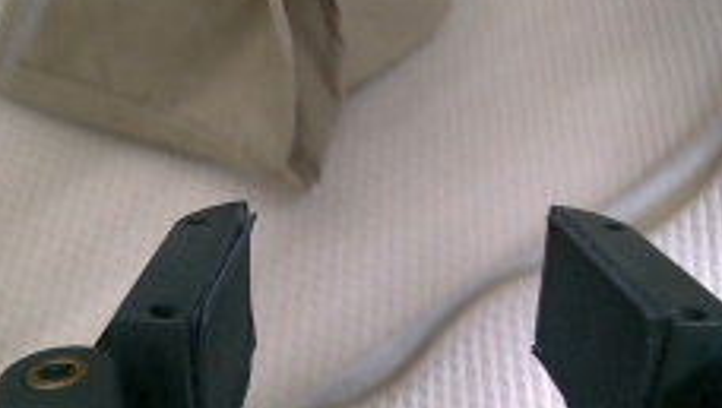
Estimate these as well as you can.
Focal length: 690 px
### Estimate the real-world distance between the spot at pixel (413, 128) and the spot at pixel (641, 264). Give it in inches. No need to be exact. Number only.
5

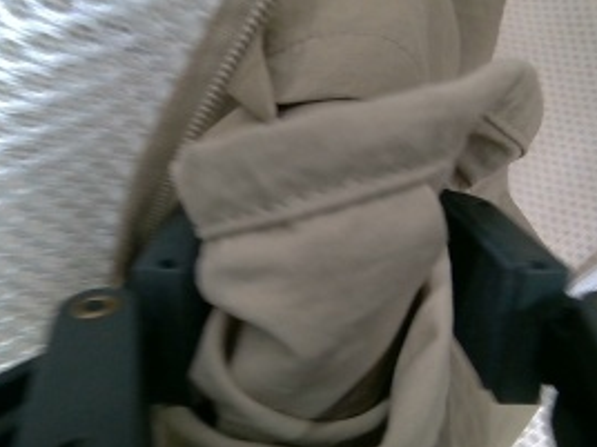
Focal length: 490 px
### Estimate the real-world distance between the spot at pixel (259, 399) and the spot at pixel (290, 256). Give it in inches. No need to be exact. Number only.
1

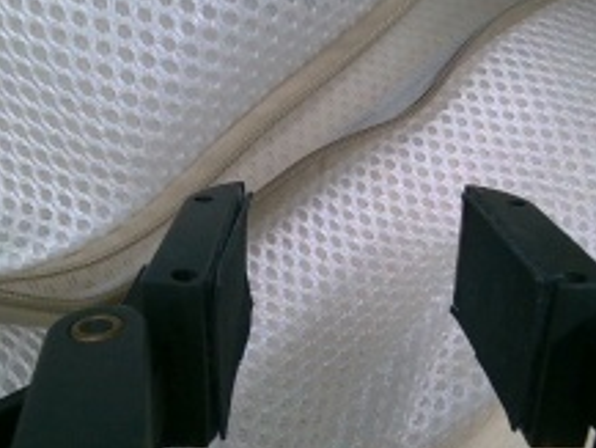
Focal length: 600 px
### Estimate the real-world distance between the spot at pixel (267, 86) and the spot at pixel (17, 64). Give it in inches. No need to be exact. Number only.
2

